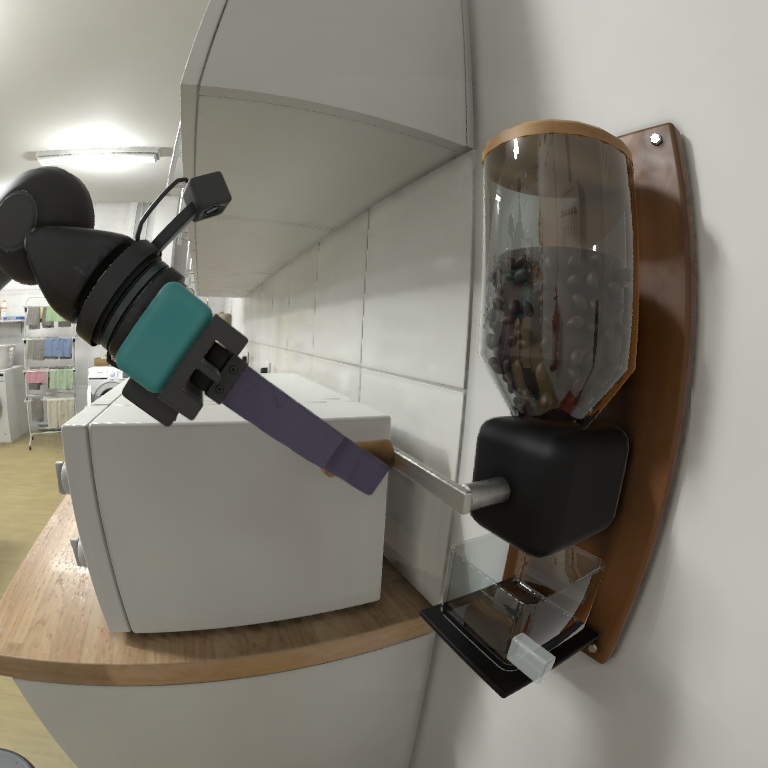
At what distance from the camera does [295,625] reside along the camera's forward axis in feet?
1.38

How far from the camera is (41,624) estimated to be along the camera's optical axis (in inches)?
11.35

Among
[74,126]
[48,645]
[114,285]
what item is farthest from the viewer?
[74,126]

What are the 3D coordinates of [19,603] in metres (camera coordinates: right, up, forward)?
(-0.494, -0.297, 0.302)

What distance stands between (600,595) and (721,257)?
0.26 m

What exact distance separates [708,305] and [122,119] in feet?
11.28

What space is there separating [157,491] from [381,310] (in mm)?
419

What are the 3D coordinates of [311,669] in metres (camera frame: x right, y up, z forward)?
(-0.090, -0.355, 0.391)

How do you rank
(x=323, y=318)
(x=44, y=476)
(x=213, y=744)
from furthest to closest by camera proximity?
(x=44, y=476) > (x=323, y=318) > (x=213, y=744)

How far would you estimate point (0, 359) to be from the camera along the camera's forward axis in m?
2.92

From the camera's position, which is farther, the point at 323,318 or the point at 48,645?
the point at 323,318

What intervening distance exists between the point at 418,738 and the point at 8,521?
9.486 ft

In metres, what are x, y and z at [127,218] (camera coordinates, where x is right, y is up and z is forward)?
(-3.182, 2.053, 3.826)

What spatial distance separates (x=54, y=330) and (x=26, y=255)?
17.246 feet

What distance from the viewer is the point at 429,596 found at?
1.587 ft

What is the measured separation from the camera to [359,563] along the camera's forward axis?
44.6 centimetres

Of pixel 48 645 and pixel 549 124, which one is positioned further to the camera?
pixel 48 645

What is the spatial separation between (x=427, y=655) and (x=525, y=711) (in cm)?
19.4

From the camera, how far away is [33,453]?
2902mm

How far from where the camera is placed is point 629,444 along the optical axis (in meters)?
0.23

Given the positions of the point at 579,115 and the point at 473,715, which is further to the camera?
the point at 473,715

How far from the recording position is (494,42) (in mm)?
340

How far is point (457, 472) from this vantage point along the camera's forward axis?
0.44 meters
